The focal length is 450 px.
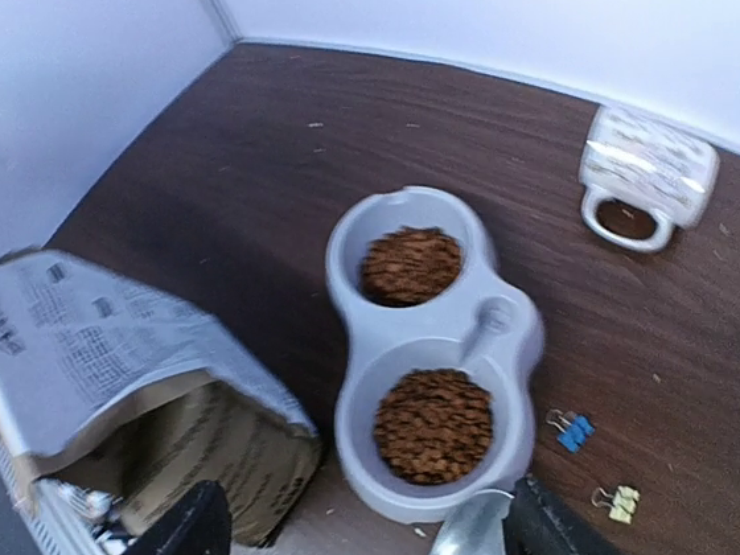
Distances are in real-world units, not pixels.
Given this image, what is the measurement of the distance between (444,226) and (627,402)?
0.762 feet

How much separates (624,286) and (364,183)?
302 millimetres

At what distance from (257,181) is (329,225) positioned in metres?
0.139

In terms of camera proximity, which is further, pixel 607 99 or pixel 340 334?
pixel 607 99

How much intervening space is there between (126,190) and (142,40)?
31.6 centimetres

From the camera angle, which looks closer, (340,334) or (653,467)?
(653,467)

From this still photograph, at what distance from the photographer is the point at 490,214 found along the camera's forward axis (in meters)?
0.443

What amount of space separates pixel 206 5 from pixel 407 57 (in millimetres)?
471

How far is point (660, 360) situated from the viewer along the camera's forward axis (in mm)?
327

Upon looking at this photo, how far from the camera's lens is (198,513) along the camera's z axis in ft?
0.254

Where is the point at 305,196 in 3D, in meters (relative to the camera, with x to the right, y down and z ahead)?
(-0.076, -0.096, 0.521)

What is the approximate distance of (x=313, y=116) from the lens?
59.5cm

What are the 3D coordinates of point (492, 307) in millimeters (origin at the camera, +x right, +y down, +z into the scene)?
(97, 24, 348)

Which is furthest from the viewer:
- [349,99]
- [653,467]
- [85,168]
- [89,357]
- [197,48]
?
[197,48]

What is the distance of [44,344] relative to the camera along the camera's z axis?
205mm

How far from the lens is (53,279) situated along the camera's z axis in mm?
277

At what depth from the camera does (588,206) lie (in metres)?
0.394

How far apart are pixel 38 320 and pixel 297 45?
672mm

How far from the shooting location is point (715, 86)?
0.386 metres

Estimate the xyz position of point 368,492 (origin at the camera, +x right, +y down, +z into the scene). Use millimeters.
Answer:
(-1, 155, 299)

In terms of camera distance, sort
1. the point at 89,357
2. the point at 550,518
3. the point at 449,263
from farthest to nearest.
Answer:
the point at 449,263 > the point at 89,357 > the point at 550,518

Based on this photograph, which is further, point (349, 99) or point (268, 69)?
point (268, 69)

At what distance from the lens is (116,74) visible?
2.214 ft
